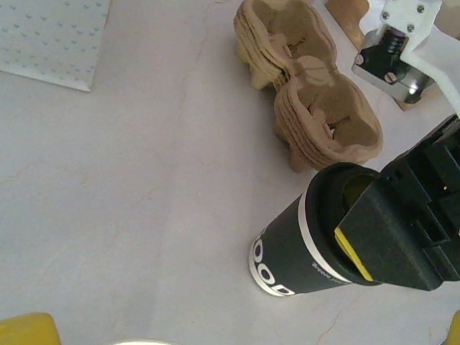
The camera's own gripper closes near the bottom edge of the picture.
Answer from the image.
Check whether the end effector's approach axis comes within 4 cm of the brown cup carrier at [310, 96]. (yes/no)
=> No
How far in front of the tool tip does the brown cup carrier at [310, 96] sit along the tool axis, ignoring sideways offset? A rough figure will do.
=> 34 cm along the approach axis.
